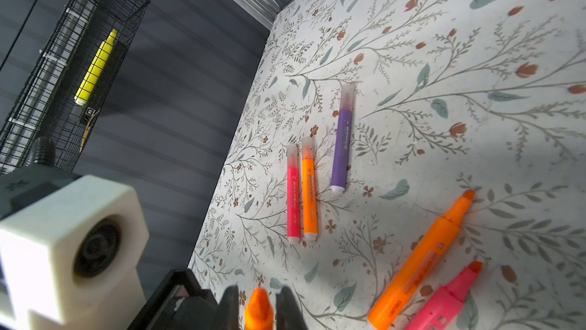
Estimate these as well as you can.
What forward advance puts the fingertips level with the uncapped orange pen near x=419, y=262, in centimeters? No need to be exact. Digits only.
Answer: 7
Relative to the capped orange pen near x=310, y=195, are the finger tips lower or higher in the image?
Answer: Lower
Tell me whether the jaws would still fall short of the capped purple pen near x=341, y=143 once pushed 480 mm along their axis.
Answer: No
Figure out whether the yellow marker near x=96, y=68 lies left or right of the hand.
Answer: left
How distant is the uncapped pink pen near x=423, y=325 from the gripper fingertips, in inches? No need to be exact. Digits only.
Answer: 5
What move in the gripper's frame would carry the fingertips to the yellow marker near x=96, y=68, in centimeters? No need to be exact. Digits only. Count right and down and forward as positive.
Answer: -26, -5, 33
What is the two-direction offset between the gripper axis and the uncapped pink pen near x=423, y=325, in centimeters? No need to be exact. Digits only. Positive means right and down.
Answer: 11, 7
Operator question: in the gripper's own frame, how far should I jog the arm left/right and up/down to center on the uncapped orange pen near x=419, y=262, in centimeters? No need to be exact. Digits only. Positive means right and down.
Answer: 11, 5
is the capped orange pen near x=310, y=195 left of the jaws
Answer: No
